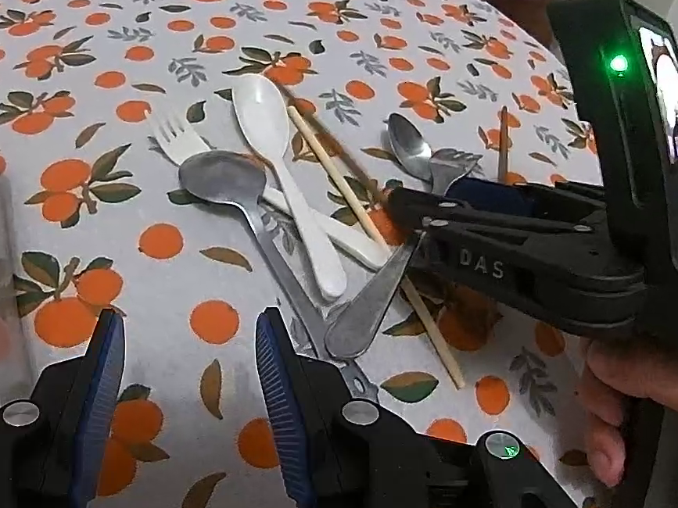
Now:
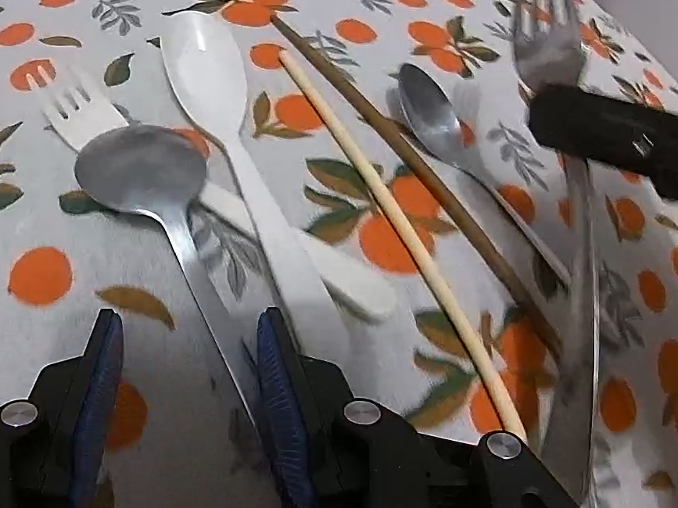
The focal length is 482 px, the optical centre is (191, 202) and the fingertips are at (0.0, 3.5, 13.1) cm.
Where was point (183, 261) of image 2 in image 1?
[256, 232]
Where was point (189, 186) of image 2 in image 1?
[256, 188]
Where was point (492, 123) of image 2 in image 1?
[455, 153]
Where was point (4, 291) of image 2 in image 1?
[136, 250]
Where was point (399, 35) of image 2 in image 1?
[391, 93]
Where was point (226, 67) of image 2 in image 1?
[275, 115]
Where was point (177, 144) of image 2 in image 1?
[244, 163]
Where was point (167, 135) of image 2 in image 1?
[237, 157]
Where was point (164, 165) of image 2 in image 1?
[239, 175]
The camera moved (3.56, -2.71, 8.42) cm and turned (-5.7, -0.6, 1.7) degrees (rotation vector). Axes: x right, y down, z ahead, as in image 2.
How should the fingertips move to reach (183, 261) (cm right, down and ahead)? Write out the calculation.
Same point in image 1: (256, 232)
Lens distortion: small
Without the rotation = (256, 232) rotated by (5.7, 0.6, -1.7) degrees = (261, 182)
Disparity in y = 182 - 261 = -79 px
Pixels from centre = 182 - 202 = -20 px
Depth = (focal length · move down - pixels from centre · move ahead) / disparity = (482 · (-2.71) - (-20) · 8.42) / (-79) = (-1306.22 - (-168.4)) / (-79) = -1137.82 / (-79) = 14.4 cm
Right of the camera = (x - centre x) · depth / focal length = (183 - 191) · 14.4 / 482 = -0.2 cm
Down from the camera = (y - centre y) · depth / focal length = (261 - 202) · 14.4 / 482 = 1.8 cm
From the fingertips = (right, down, depth) - fingertips = (-0.2, 1.8, 14.4) - (0.0, 3.5, 13.1) = (-0.2, -1.7, 1.3) cm
Between the fingers? no
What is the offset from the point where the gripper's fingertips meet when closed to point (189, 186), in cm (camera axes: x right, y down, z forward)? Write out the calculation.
Same point in image 1: (256, 188)
Lens distortion: small
Without the rotation = (256, 188) rotated by (5.7, 0.6, -1.7) degrees = (261, 138)
Disparity in x = 261 - 189 = 72 px
Pixels from centre = 261 - 191 = 70 px
Depth = (focal length · move right - pixels from centre · move ahead) / disparity = (482 · 3.56 - 70 · 8.42) / 72 = (1715.92 - 589.4) / 72 = 1126.52 / 72 = 15.6 cm
Right of the camera = (x - centre x) · depth / focal length = (189 - 191) · 15.6 / 482 = -0.1 cm
Down from the camera = (y - centre y) · depth / focal length = (186 - 202) · 15.6 / 482 = -0.5 cm
From the fingertips = (right, down, depth) - fingertips = (-0.1, -0.5, 15.6) - (0.0, 3.5, 13.1) = (-0.1, -4.0, 2.5) cm
Between the fingers? no
